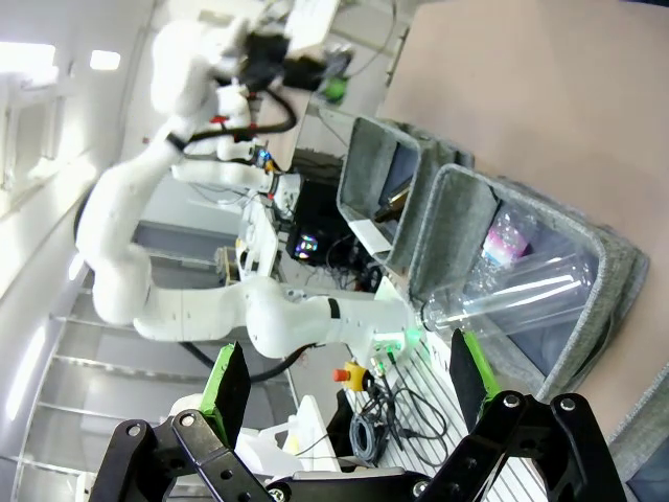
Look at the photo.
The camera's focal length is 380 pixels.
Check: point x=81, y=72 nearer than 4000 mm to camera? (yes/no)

yes

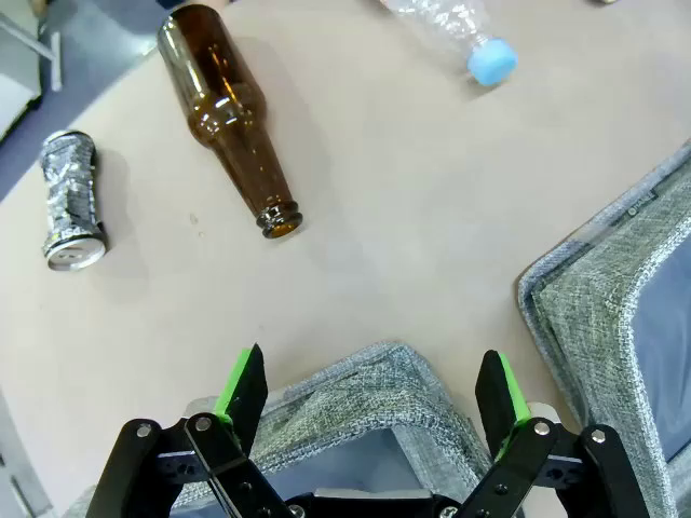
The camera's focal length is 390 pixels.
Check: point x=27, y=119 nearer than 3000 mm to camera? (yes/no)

yes

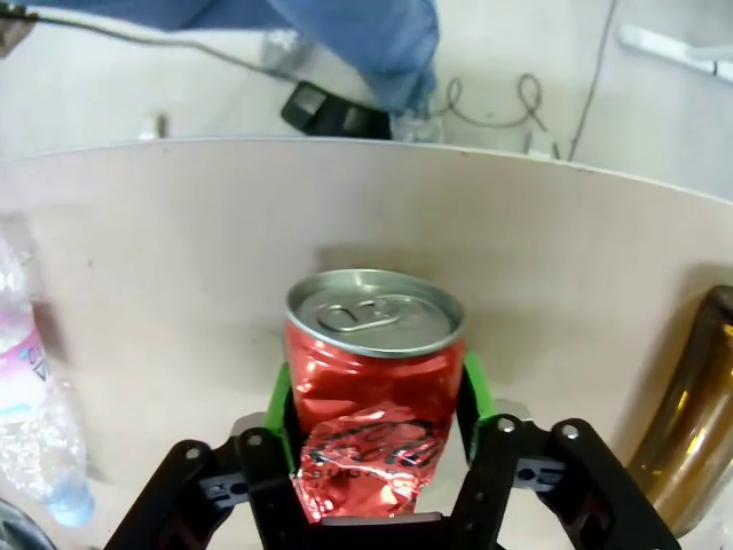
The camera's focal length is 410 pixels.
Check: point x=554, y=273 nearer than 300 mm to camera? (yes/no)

yes

